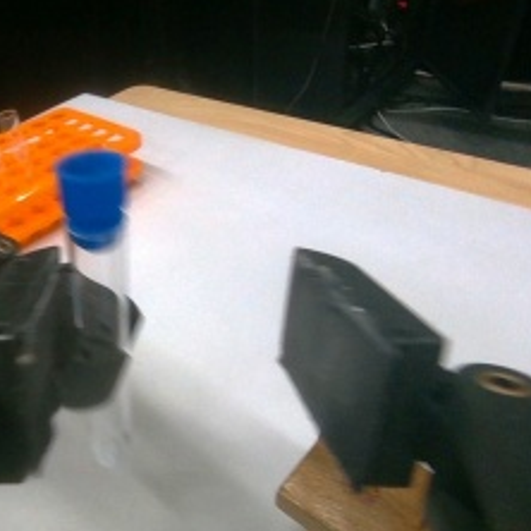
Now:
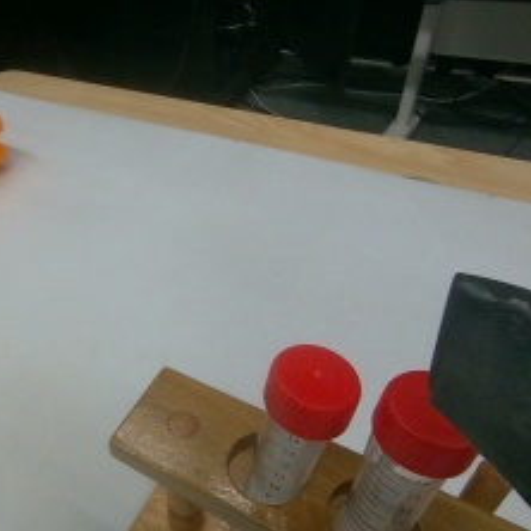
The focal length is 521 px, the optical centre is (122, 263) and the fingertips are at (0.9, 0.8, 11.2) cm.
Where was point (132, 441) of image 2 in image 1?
[304, 495]
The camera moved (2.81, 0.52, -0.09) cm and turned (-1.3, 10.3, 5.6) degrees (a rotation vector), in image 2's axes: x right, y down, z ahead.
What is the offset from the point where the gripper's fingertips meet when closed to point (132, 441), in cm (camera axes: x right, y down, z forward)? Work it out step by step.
Match in image 1: (304, 495)
Lens distortion: small
Without the rotation = (304, 495) rotated by (1.3, -10.3, -5.6) degrees = (223, 457)
Parallax in x = 223 - 132 = 91 px
Pixels from centre = 223 - 122 = 101 px
Depth = (focal length * move right - pixels from centre * move ahead) / parallax = (521 * 2.81 - 101 * (-0.09)) / 91 = (1464.01 - (-9.09)) / 91 = 1473.1 / 91 = 16.2 cm
Right of the camera = (x - centre x) * depth / focal length = (132 - 122) * 16.2 / 521 = 0.3 cm
Down from the camera = (y - centre y) * depth / focal length = (441 - 263) * 16.2 / 521 = 5.5 cm
Offset = (right, down, depth) - fingertips = (0.3, 5.5, 16.2) - (0.9, 0.8, 11.2) = (-0.6, 4.7, 5.0) cm
Between the fingers? no
